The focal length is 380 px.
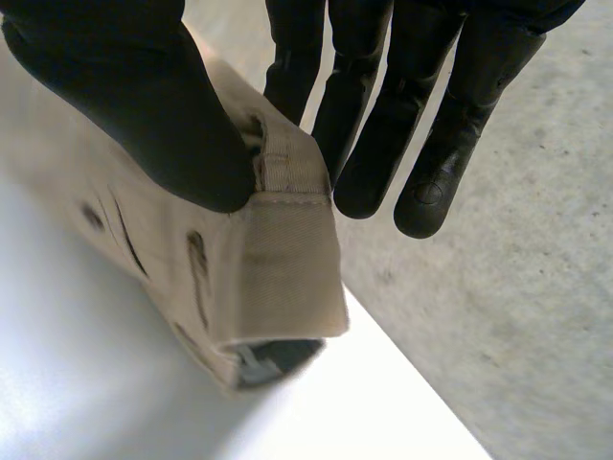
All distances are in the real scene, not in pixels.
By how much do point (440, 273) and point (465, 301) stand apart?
0.194 ft

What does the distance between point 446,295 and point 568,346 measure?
0.601 ft

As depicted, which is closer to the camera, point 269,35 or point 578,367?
point 578,367

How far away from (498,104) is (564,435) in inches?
20.27

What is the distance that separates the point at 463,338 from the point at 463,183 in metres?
0.257

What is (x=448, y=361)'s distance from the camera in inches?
25.13

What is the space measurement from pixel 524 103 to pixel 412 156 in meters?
0.181

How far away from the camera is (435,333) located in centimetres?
64.7

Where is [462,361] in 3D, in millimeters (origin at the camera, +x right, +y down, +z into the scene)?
(266, 226, 628)

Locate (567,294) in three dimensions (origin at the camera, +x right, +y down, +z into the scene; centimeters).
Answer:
(39.3, 10.1, 55.5)

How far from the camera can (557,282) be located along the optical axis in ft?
1.837

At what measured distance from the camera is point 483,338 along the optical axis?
2.007ft

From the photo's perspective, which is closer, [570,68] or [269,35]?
[570,68]

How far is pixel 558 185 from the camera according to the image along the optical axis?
0.553m

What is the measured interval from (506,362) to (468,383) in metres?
0.071

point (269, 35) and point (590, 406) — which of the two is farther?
point (269, 35)

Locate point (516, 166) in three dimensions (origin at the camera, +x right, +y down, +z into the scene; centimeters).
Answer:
(32.9, -9.3, 57.7)

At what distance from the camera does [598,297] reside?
53.8cm

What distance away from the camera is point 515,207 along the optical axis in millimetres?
581

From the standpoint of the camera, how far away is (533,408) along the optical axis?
22.95 inches

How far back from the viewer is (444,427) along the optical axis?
585mm
